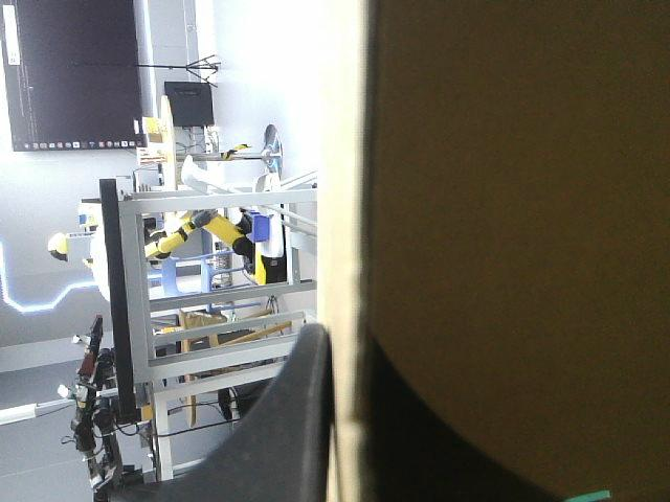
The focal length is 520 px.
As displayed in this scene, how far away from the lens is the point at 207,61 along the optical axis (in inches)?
211.75

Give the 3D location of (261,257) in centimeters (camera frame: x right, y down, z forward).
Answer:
(-46.7, 21.8, 345.7)

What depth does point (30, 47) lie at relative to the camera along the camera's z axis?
483.8 centimetres

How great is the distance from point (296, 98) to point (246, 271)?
54.40 inches

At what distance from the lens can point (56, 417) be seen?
3925 mm

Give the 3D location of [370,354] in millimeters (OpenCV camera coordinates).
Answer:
(7, 24, 98)

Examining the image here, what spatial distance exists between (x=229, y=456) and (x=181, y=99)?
18.227 feet

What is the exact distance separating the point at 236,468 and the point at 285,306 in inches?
140.18

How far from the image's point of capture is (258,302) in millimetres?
3877

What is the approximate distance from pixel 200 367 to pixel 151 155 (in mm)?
2117

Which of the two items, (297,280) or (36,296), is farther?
(36,296)

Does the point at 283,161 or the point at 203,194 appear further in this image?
the point at 283,161

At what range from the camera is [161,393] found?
74.23 inches

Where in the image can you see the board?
(503,208)

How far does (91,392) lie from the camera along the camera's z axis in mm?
2009

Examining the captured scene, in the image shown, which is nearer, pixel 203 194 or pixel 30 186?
pixel 203 194

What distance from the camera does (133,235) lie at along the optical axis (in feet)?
5.515

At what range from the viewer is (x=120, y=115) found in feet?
16.954
